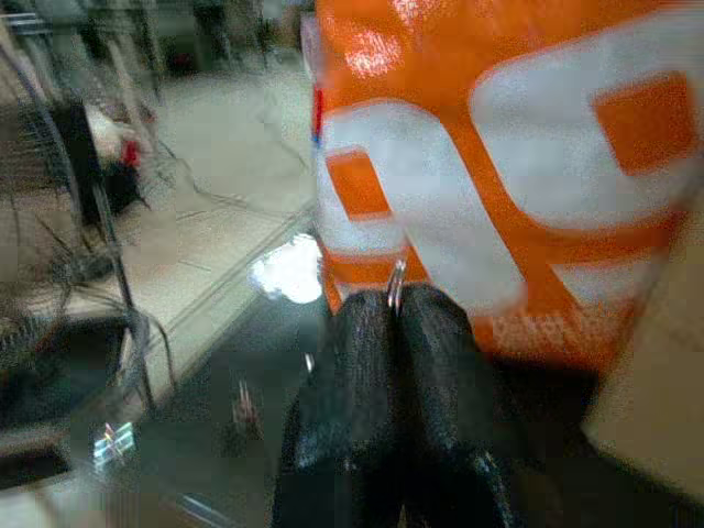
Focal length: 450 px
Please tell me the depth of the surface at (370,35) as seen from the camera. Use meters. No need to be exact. ~0.26 m
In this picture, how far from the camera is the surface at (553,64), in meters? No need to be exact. ~0.22 m
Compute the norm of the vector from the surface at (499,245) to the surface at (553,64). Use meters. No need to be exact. ~0.10 m
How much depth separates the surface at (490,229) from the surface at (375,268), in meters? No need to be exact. ~0.06 m
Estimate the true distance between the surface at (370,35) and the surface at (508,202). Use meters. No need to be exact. ~0.13 m
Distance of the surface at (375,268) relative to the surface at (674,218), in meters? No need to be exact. ~0.18 m
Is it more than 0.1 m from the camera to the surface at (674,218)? Yes
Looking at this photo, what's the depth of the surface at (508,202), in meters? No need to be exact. ~0.26 m
